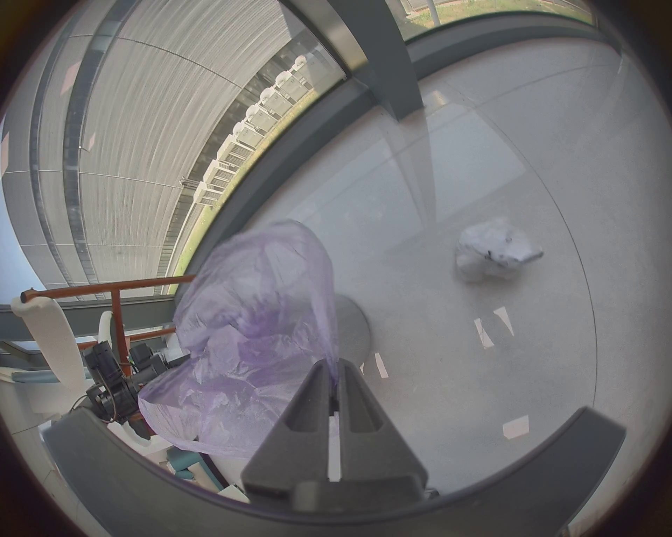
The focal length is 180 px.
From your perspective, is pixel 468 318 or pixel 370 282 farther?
pixel 370 282

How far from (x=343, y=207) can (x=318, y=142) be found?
0.547 ft

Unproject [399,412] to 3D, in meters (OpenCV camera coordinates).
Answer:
(0.129, 0.283, 0.289)

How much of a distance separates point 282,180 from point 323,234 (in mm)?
191

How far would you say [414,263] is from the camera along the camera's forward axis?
11.10 inches

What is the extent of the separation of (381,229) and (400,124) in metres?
0.215

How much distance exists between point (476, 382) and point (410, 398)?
0.124 meters

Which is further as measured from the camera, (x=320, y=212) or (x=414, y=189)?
(x=320, y=212)

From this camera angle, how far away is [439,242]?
26.0cm

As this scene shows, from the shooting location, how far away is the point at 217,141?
1.065ft

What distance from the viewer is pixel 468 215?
0.767ft

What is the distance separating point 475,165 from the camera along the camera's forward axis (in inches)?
8.66

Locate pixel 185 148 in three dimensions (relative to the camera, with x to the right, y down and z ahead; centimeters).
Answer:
(-34.6, -27.9, 29.7)

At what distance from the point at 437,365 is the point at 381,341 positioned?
0.107m

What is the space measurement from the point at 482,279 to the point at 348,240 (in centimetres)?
23.9

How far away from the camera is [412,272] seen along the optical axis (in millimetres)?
283

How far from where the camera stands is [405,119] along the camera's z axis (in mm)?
272

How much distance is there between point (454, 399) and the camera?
238mm

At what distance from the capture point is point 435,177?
0.256 m

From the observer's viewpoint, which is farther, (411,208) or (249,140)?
(249,140)

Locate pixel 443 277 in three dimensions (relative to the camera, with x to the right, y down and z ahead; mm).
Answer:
(170, 14, 258)
